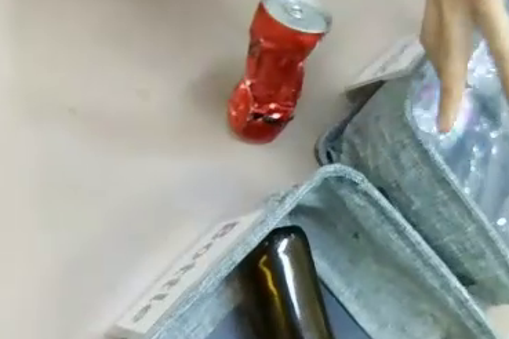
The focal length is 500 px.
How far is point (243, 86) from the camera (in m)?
0.38
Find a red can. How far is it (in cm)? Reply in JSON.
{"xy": [275, 66], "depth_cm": 33.9}
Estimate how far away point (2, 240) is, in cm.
31.6
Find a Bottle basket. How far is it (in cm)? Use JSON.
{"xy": [382, 301], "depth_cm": 40.3}
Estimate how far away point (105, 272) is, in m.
0.34
